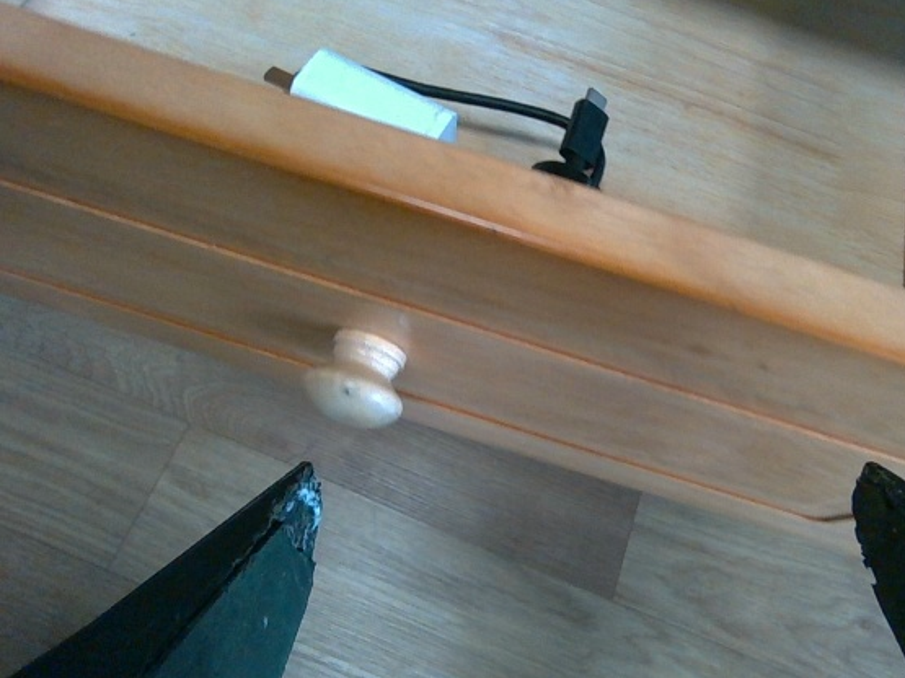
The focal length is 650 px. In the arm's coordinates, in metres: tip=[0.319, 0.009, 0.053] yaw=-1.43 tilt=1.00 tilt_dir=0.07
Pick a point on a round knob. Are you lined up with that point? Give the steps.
Round knob: at (359, 378)
Spot straight below the gripper: (461, 622)
Gap right in the image: about -0.040 m
Gap up in the image: about 0.033 m
Image right, in the arm's axes = (cos(yaw), sin(yaw)) = (cos(-1.43), sin(-1.43)) = (0.140, -0.990)
Image up, in the arm's axes = (-sin(yaw), cos(yaw)) = (0.990, 0.140)
Move = gap right * image right + gap up * image up = -0.040 * (0.140, -0.990) + 0.033 * (0.990, 0.140) = (0.027, 0.044) m
Target = tip + move = (0.319, 0.009) + (0.027, 0.044) = (0.346, 0.053) m
Distance to move = sqrt(0.027^2 + 0.044^2) = 0.052 m
Lined up (within 0.02 m)? 0.052 >= 0.02, so no
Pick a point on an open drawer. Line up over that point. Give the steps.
Open drawer: at (491, 212)
Spot straight below the gripper: (461, 622)
Gap right in the image: about -0.015 m, after correcting for the viewing angle (in raw pixels, the point is right of the landing spot)
Gap up in the image: about 0.036 m
Image right, in the arm's axes = (cos(yaw), sin(yaw)) = (cos(-1.43), sin(-1.43)) = (0.140, -0.990)
Image up, in the arm's axes = (-sin(yaw), cos(yaw)) = (0.990, 0.140)
Move = gap right * image right + gap up * image up = -0.015 * (0.140, -0.990) + 0.036 * (0.990, 0.140) = (0.034, 0.020) m
Target = tip + move = (0.319, 0.009) + (0.034, 0.020) = (0.353, 0.029) m
Distance to move = sqrt(0.034^2 + 0.020^2) = 0.039 m
Lined up before moving (within 0.02 m)? 0.039 >= 0.02, so no
